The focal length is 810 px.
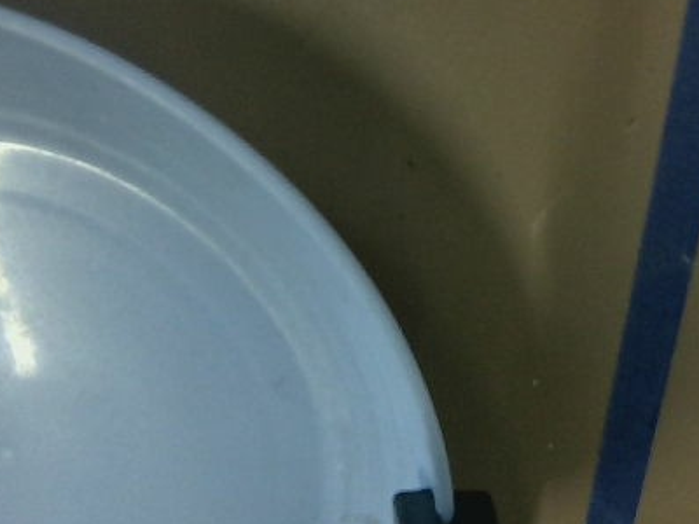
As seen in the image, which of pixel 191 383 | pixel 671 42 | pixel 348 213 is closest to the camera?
pixel 671 42

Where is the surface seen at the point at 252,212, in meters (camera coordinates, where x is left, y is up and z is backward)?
(0.018, 0.009, -0.153)

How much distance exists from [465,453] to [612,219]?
57 mm

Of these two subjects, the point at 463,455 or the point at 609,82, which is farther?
the point at 463,455

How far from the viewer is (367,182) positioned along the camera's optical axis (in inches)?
5.79

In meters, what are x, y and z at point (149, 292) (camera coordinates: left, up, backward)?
(0.041, -0.006, -0.168)

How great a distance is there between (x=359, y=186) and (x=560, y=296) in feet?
0.139

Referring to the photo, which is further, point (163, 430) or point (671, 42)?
point (163, 430)

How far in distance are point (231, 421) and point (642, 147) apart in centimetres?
10.1

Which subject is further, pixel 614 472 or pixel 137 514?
pixel 137 514

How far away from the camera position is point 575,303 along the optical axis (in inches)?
5.89

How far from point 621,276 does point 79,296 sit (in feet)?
0.355

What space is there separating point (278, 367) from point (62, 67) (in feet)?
0.232

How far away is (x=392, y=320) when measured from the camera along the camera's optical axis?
15.0 centimetres

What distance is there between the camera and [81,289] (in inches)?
6.69

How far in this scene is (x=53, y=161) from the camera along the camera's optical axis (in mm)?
159

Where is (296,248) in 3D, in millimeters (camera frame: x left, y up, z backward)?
(10, 2, -154)

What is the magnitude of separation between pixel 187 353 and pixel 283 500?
0.040m

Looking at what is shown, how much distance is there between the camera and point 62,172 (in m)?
0.160

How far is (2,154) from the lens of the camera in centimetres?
16.1

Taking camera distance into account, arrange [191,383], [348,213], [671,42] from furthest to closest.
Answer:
[191,383] → [348,213] → [671,42]

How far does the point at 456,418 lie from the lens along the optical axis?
0.163 meters

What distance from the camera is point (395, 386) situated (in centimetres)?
15.7
